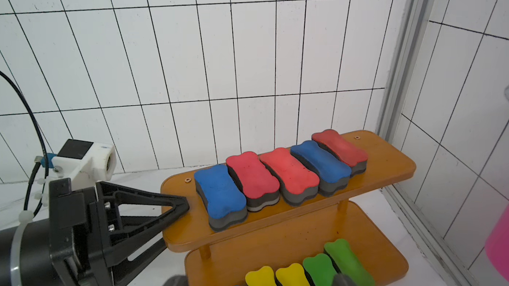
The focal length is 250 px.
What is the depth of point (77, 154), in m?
0.248
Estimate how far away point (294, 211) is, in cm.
25.6
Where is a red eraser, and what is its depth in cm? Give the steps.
Pixel: (330, 141)
Opposite edges: (323, 131), (365, 168)
Size in pixels = sqrt((365 - 323)**2 + (168 - 131)**2) = 56 px
Actual size ~ 7.0 cm
Distance from the camera = focal length * actual size / size in pixels = 250 * 7.0 / 56 = 31.2 cm
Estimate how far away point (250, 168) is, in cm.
27.3
